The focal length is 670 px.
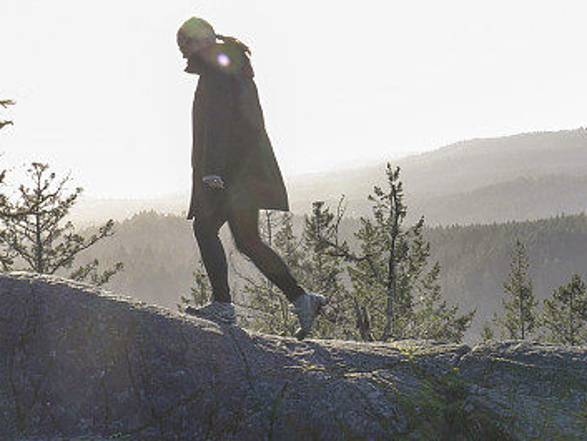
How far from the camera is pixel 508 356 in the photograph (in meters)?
5.58

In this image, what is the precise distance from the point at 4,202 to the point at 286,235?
24.3 m

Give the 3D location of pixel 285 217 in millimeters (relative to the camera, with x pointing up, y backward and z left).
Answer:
(134, -43460, 322)

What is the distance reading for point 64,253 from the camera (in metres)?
34.9

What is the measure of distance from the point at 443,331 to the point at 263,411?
30923 millimetres

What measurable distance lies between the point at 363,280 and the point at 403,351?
89.9ft

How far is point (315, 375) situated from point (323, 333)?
29.9m

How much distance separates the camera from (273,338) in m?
6.29

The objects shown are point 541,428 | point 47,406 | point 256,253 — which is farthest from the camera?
point 256,253

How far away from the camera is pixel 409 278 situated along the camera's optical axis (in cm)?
3242

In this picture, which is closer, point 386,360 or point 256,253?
point 386,360

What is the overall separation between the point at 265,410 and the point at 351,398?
2.14ft

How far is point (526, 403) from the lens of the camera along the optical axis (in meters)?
4.92

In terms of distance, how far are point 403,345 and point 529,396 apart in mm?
1642

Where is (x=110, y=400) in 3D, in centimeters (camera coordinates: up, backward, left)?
(-139, -550, 136)

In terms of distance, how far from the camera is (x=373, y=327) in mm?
34703

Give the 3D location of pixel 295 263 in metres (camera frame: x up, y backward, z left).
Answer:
(-2.58, -40.10, -0.24)

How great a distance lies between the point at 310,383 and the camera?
5312 millimetres

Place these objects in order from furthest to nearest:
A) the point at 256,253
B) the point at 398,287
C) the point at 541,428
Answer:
1. the point at 398,287
2. the point at 256,253
3. the point at 541,428

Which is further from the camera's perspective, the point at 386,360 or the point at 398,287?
the point at 398,287

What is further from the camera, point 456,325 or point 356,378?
point 456,325

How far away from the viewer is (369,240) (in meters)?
32.5

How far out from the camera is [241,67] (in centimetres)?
694
